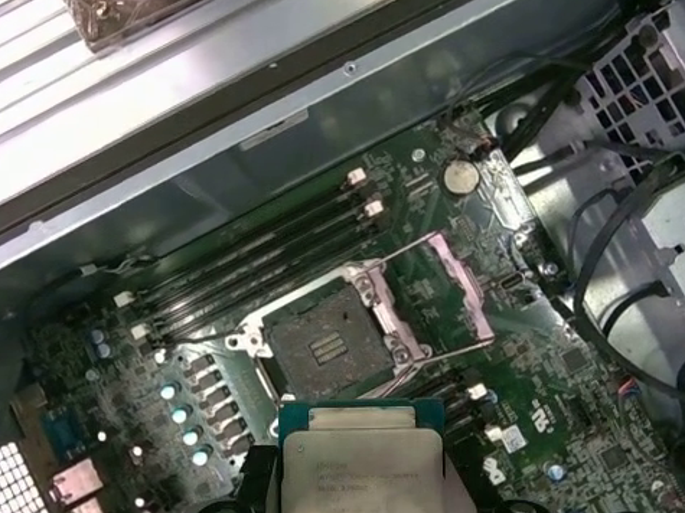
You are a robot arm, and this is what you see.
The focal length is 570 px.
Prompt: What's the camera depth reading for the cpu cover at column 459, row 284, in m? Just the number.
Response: 0.331

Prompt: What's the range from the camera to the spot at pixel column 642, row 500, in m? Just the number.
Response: 0.324

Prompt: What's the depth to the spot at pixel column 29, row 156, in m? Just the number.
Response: 0.359

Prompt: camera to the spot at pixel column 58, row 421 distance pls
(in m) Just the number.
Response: 0.318

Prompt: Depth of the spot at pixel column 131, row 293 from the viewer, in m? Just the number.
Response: 0.318

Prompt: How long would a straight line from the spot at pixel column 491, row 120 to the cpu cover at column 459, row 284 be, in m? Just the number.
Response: 0.107

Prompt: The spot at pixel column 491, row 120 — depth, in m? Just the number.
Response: 0.356

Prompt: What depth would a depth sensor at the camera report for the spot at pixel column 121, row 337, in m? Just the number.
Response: 0.328

